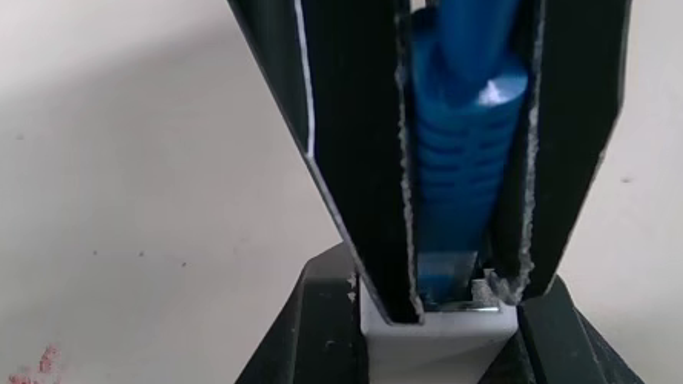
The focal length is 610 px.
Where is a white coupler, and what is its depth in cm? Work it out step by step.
Pixel: (421, 349)
Edge pixels: (367, 340), (507, 340)
Size in pixels = 507 - 367 = 140 px
True size ≈ 1.7 cm
Distance from the camera = focal length · true size / size in pixels = 610 · 1.7 / 140 = 7.4 cm
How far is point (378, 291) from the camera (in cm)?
6.2
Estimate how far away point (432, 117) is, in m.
0.052
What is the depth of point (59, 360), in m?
0.109
